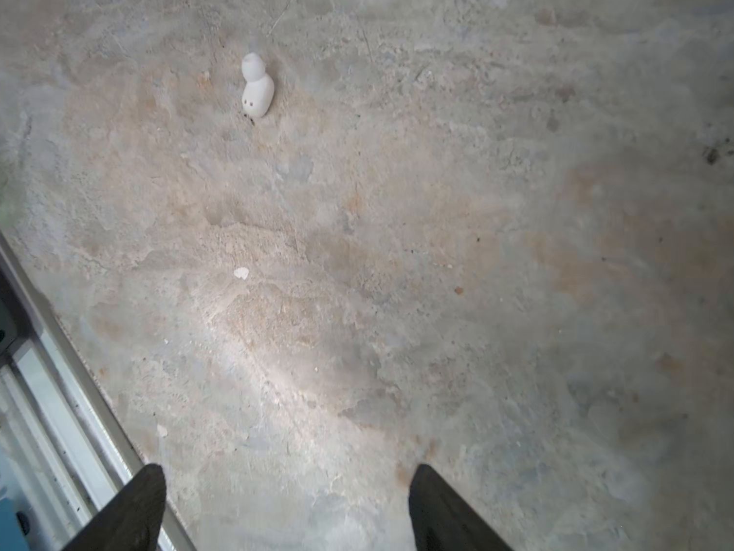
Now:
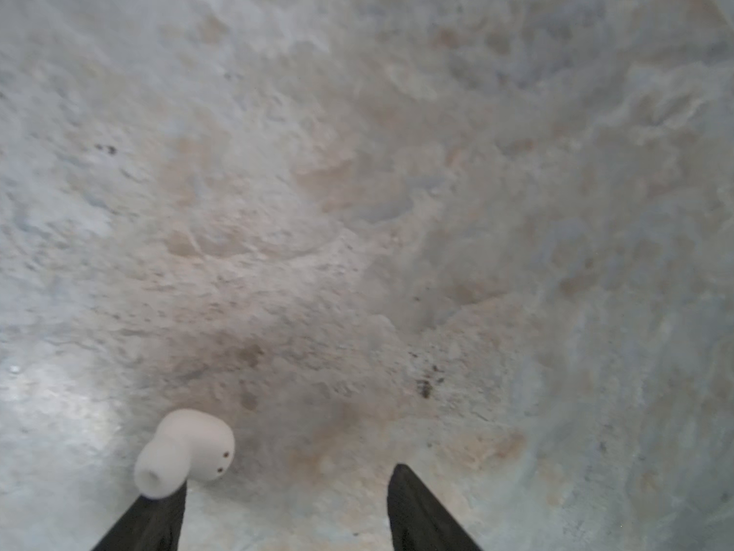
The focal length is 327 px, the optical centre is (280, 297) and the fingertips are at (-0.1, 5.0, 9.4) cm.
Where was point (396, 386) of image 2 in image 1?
[682, 146]
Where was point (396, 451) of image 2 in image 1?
[664, 201]
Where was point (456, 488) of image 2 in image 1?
[721, 261]
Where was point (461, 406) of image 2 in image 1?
out of view
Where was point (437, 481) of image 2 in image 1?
[701, 246]
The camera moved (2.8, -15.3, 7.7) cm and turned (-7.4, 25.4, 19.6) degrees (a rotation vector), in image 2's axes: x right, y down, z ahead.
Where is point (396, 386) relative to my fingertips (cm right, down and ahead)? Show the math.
Same point in image 1: (682, 146)
Lens distortion: small
With the camera's turn undone = (682, 146) rotated by (7.4, -25.4, -19.6) degrees = (397, 67)
Disparity in y = 67 - 386 = -319 px
Pixels from centre = 67 - 297 = -230 px
Depth = (focal length * move down - pixels from centre * move ahead) / disparity = (327 * (-15.3) - (-230) * 7.7) / (-319) = (-5003.1 - (-1771)) / (-319) = -3232.1 / (-319) = 10.1 cm
Right of the camera = (x - centre x) * depth / focal length = (396 - 280) * 10.1 / 327 = 3.6 cm
Down from the camera = (y - centre y) * depth / focal length = (386 - 297) * 10.1 / 327 = 2.7 cm
Offset = (right, down, depth) - fingertips = (3.6, 2.7, 10.1) - (-0.1, 5.0, 9.4) = (3.7, -2.3, 0.7) cm
If I closed now, would that point be between the fingertips? no
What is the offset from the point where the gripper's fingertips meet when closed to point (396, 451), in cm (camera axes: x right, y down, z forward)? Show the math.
Same point in image 1: (664, 201)
Lens distortion: small
With the camera's turn undone = (664, 201) rotated by (7.4, -25.4, -19.6) degrees = (397, 113)
Disparity in y = 113 - 451 = -338 px
Pixels from centre = 113 - 297 = -184 px
Depth = (focal length * move down - pixels from centre * move ahead) / disparity = (327 * (-15.3) - (-184) * 7.7) / (-338) = (-5003.1 - (-1416.8)) / (-338) = -3586.3 / (-338) = 10.6 cm
Right of the camera ≈ 3.8 cm
Down from the camera ≈ 4.6 cm
Offset = (right, down, depth) - fingertips = (3.8, 4.6, 10.6) - (-0.1, 5.0, 9.4) = (3.9, -0.4, 1.2) cm
If I closed now, would that point be between the fingertips? maybe
